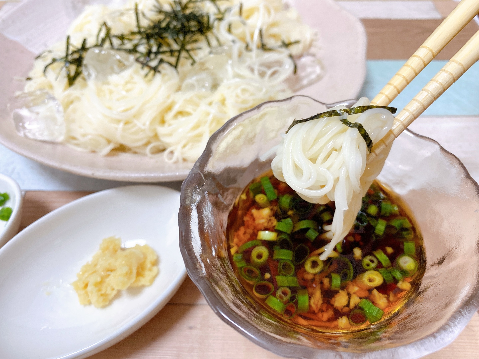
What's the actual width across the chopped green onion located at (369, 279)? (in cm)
0.7 centimeters.

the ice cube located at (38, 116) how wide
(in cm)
2.9 centimeters.

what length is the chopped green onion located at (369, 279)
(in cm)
1.1 centimeters.

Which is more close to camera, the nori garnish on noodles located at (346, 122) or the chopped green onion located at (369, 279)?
The nori garnish on noodles.

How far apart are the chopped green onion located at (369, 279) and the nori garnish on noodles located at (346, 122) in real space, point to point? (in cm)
6.5 centimeters.

